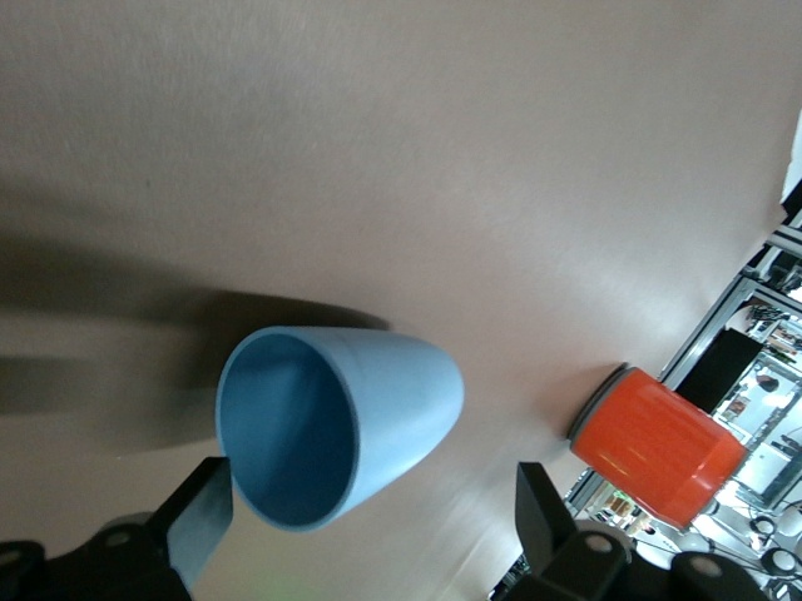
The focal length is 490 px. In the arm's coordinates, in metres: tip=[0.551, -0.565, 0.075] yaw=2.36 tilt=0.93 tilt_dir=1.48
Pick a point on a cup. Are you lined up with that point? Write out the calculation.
Cup: at (376, 401)
Where the gripper would land if lowered straight down: (357, 469)
Offset right in the picture ~ 0.020 m
Offset up in the picture ~ 0.008 m
Picture right, in the arm's axes = (cos(yaw), sin(yaw)) = (cos(2.36), sin(2.36)) = (-0.710, 0.704)
Picture up, in the arm's axes = (-sin(yaw), cos(yaw)) = (-0.704, -0.710)
Move = offset right * picture right + offset up * picture up = 0.020 * (-0.710, 0.704) + 0.008 * (-0.704, -0.710) = (-0.020, 0.008) m
New position = tip + move = (0.551, -0.565) + (-0.020, 0.008) = (0.531, -0.557) m
Distance to move = sqrt((-0.020)**2 + 0.008**2) = 0.022 m
Lined up (within 0.02 m)? 0.022 >= 0.02, so no
